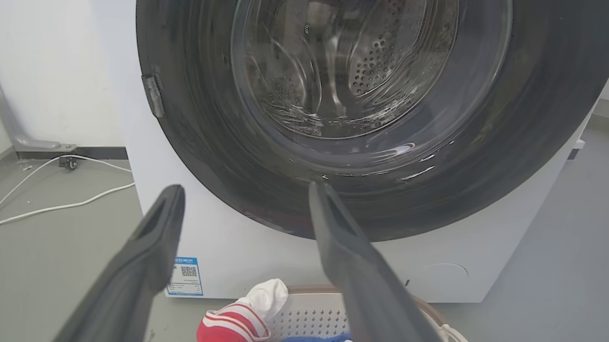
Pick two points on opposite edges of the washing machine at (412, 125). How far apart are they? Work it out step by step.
Physical size ~ 54.6 cm
Opposite edges: (122, 125), (584, 125)
Apparent size = 584 - 122 = 462 px
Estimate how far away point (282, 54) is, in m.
0.40
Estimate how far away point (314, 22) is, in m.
0.38
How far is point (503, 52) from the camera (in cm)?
33.0
